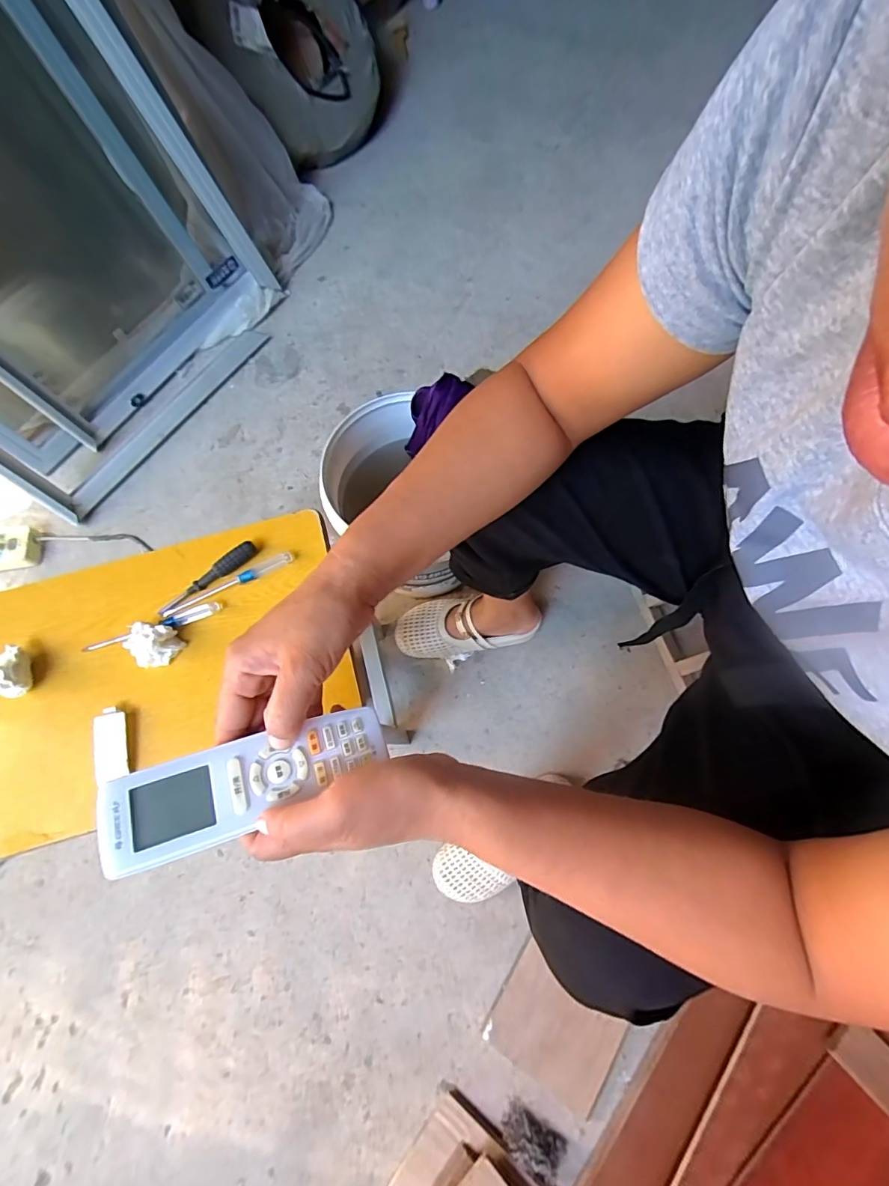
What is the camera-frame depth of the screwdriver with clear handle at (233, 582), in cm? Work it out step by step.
Edges: (161, 619), (294, 553)
Real span across the line of sight ≈ 13.6 cm
Span in the image = sqrt((294 - 161)^2 + (619 - 553)^2) = 148 px
Focal length ≈ 470 px
Distance = focal length * real span / span in the image = 470 * 13.6 / 148 = 43.2 cm
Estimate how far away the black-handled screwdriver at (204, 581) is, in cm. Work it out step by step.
Edges: (159, 615), (255, 544)
Real span across the line of sight ≈ 11.0 cm
Span in the image = sqrt((255 - 159)^2 + (615 - 544)^2) = 119 px
Distance = focal length * real span / span in the image = 470 * 11.0 / 119 = 43.4 cm
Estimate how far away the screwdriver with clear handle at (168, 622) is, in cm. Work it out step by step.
Edges: (89, 651), (220, 603)
Real span across the line of sight ≈ 12.6 cm
Span in the image = sqrt((220 - 89)^2 + (651 - 603)^2) = 140 px
Distance = focal length * real span / span in the image = 470 * 12.6 / 140 = 42.3 cm
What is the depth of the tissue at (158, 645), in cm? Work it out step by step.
Edges: (122, 645), (186, 645)
Real span across the line of sight ≈ 5.5 cm
Span in the image = 186 - 122 = 64 px
Distance = focal length * real span / span in the image = 470 * 5.5 / 64 = 40.4 cm
